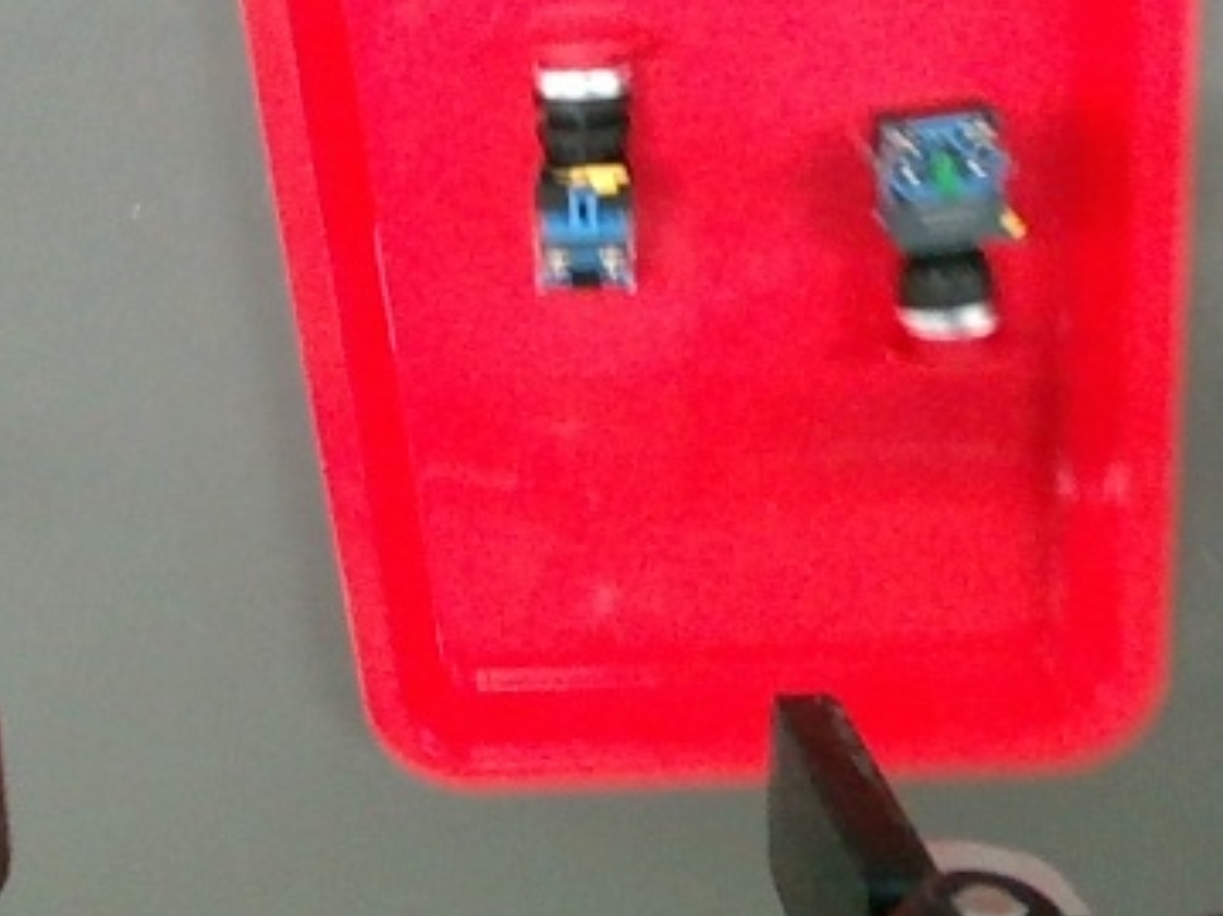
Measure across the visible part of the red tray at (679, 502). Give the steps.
True span ~ 26.8 cm
Edges: (302, 323), (1184, 215)
Span in the image = sqrt((1184 - 302)**2 + (323 - 215)**2) = 889 px
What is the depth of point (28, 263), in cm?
45.1
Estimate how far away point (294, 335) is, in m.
0.450
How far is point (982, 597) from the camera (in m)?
0.454
